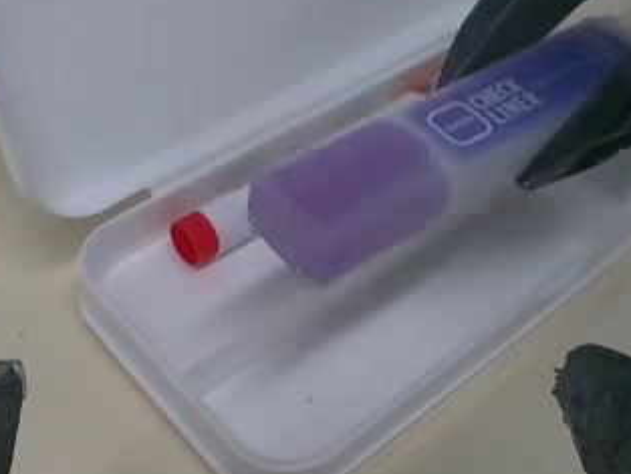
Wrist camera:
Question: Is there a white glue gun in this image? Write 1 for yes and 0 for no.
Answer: 0

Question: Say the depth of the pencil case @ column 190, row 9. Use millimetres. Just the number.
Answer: 207

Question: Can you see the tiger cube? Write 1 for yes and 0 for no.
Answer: 0

